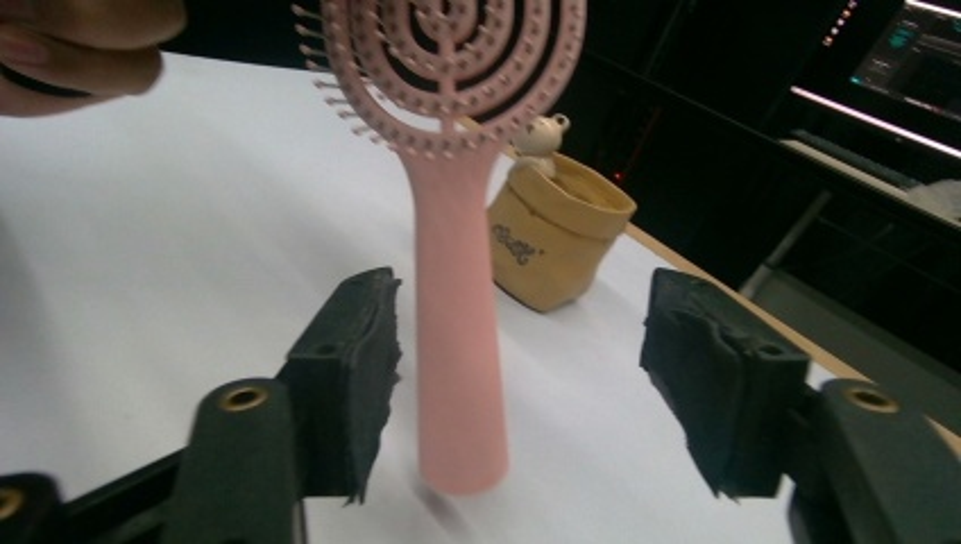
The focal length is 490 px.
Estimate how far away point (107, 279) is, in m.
0.21
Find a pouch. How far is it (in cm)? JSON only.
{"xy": [556, 230], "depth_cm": 27.7}
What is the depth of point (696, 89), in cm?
153.9
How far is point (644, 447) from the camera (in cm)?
24.0
